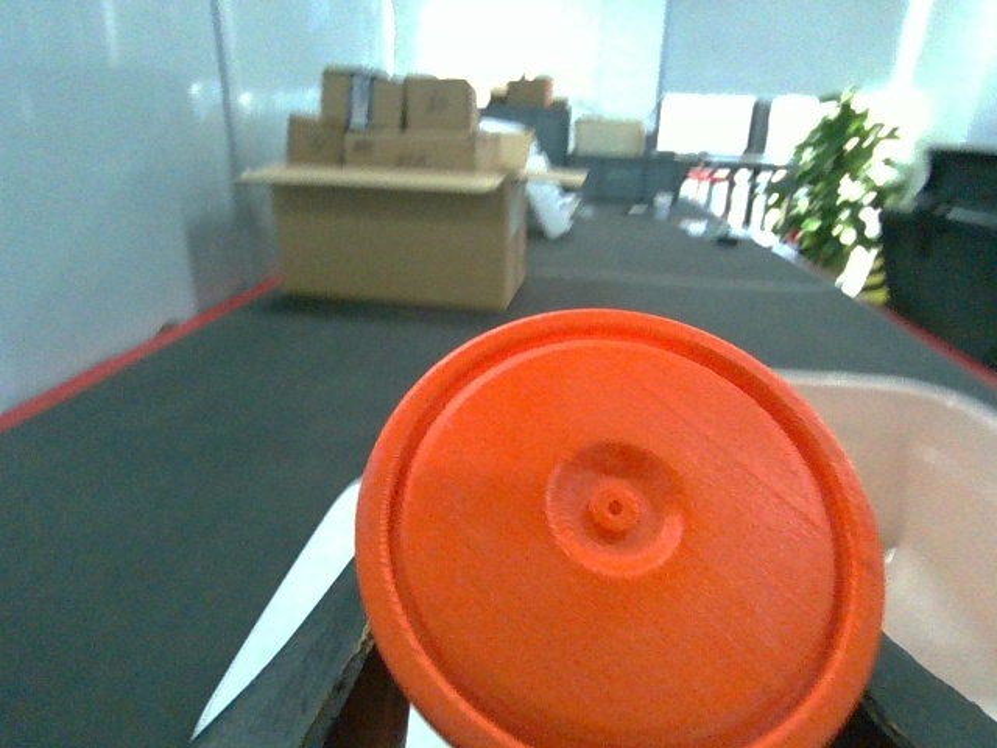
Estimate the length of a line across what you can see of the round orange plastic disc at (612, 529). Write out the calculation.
Physical size ~ 5.3 cm
Edges: (357, 529), (874, 529)
Apparent size = 874 - 357 = 517 px
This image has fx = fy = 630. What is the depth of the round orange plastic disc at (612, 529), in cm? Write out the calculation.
Depth = focal length * physical size / apparent size = 630 * 5.3 / 517 = 6.5 cm
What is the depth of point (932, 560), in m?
0.45
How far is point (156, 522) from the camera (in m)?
0.56
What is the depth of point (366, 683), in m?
0.07
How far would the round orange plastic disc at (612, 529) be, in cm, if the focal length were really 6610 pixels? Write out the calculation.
Depth = focal length * physical size / apparent size = 6610 * 5.3 / 517 = 67.8 cm
